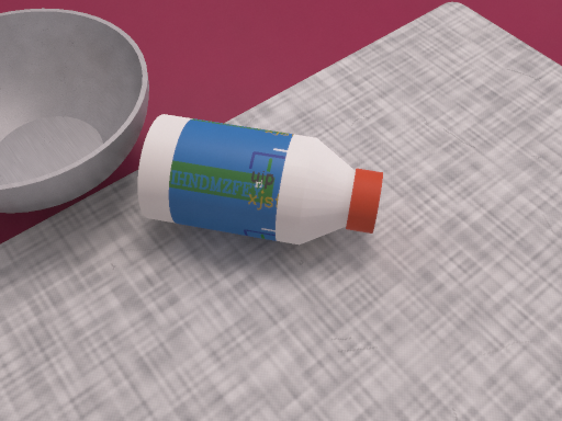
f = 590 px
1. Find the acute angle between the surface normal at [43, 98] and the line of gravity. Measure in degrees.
approx. 42 degrees
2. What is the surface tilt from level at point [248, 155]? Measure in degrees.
approx. 11 degrees
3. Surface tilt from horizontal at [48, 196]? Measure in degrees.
approx. 73 degrees
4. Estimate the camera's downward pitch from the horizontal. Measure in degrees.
approx. 54 degrees
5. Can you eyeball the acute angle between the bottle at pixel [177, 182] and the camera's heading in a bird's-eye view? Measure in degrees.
approx. 79 degrees
